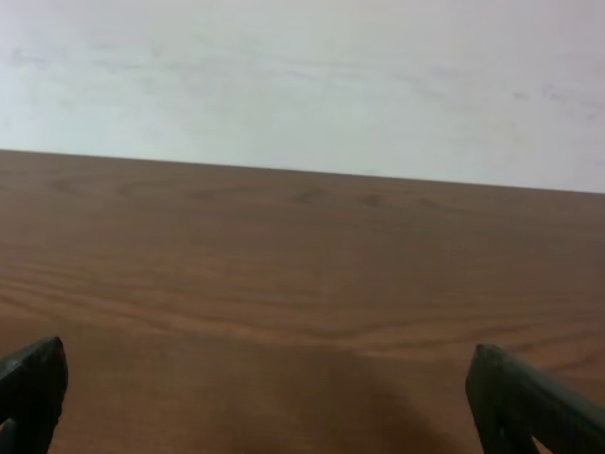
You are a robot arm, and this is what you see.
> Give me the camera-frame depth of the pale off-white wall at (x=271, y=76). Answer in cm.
Around 55.5 centimetres
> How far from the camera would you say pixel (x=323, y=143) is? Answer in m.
Around 0.600 metres
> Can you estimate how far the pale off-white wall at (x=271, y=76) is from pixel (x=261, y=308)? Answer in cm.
Around 34.1 centimetres
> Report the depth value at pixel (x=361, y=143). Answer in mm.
Around 598 millimetres
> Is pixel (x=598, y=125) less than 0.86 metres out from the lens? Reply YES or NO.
YES
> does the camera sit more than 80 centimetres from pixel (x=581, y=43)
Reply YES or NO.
NO
